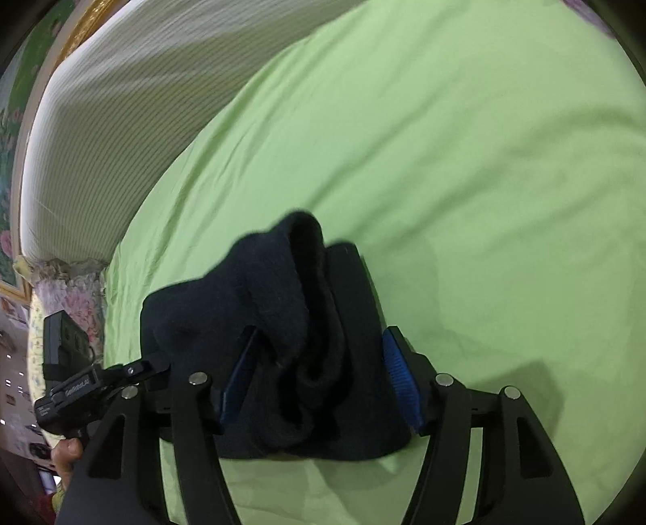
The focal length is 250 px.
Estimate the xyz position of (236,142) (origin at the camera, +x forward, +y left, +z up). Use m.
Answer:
(0.289, 0.112, 0.164)

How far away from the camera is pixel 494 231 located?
4.96 inches

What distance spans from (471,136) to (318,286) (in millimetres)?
158

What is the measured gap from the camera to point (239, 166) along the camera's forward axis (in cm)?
27.5

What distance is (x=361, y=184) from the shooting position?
7.18 inches

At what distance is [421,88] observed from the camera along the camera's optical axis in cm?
17.0

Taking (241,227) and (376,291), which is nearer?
(376,291)

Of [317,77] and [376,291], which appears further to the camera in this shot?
[317,77]

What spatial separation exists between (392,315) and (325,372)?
56 mm

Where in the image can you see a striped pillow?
[120, 101]

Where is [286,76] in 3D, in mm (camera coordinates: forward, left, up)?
(265, 46, 259)

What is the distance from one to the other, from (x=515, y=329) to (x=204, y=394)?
156mm

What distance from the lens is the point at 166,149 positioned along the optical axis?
34.1 centimetres

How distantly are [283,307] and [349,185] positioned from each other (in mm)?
116

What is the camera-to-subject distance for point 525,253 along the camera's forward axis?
112 mm

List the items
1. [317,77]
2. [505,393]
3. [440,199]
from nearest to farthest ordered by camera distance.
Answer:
[505,393] → [440,199] → [317,77]

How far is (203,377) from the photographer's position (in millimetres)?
76

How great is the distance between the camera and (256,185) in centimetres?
25.0
